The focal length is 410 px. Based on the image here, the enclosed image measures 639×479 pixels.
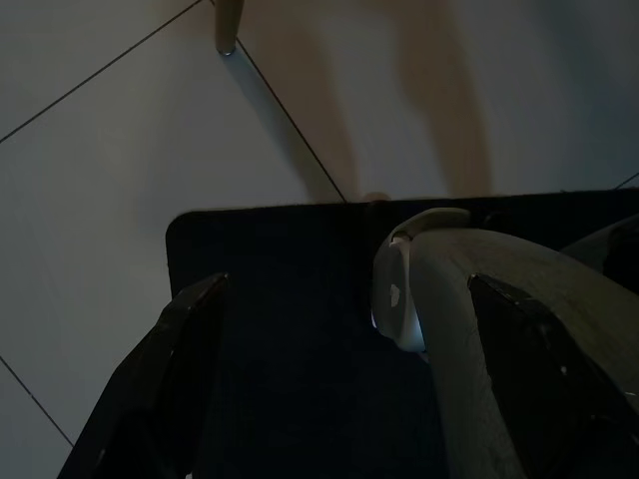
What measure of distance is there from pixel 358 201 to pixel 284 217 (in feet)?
0.377

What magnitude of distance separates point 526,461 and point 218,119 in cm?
57.7

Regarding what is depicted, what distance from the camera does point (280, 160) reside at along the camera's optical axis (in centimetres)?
59.6

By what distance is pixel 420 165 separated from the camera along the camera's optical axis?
614mm

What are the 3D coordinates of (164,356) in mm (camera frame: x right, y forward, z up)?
(-28, 74, -21)

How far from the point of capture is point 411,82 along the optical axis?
1.976ft

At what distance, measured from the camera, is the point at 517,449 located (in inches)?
3.40

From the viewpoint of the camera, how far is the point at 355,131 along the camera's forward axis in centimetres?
60.0

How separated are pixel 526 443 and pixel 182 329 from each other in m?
0.074

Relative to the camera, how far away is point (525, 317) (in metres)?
0.084

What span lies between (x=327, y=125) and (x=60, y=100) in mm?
373

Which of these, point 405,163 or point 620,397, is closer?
point 620,397

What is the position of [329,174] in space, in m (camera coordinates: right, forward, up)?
(0.013, 0.603, 0.099)

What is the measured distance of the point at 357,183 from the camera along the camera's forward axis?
1.999 ft

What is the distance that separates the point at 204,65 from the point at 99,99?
6.01 inches

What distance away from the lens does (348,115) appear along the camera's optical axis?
0.596 metres

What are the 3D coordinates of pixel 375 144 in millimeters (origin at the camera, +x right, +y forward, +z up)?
(82, 604, 144)

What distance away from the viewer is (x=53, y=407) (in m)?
0.595

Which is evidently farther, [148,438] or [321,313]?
[321,313]

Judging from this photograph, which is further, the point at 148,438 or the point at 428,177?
the point at 428,177
